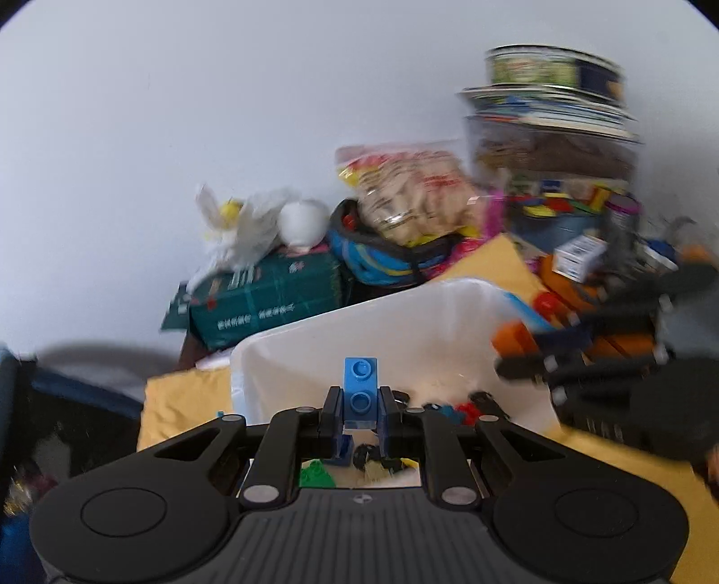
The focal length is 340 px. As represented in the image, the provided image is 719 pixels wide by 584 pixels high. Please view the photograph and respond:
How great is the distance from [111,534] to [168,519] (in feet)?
0.039

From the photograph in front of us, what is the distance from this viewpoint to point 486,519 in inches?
1.98

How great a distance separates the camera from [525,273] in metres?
0.449

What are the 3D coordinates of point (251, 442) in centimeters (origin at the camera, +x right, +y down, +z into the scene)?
(-3.3, 3.8, 9.5)

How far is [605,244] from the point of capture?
0.393m

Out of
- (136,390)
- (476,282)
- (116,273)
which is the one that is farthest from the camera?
(136,390)

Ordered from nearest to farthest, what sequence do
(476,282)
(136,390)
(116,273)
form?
(476,282), (116,273), (136,390)

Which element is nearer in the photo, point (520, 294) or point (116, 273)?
point (520, 294)

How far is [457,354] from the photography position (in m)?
0.380

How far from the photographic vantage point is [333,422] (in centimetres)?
11.0

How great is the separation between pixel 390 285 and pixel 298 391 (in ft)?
0.964

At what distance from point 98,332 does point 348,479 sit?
72.8cm

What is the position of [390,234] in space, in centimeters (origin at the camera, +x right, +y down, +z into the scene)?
(4.9, -13.4, 51.5)

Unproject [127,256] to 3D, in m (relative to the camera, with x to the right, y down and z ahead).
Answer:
(-0.491, -0.134, 0.579)

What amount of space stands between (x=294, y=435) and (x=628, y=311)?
16.9cm

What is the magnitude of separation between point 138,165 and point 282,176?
293 millimetres

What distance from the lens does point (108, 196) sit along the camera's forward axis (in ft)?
1.628

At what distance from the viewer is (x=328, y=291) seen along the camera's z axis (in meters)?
0.533

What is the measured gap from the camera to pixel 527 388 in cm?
29.3

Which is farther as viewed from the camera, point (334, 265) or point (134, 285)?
point (134, 285)

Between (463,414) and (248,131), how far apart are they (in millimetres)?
574

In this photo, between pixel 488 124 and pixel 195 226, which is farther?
pixel 195 226

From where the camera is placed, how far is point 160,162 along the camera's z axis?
50.0 cm
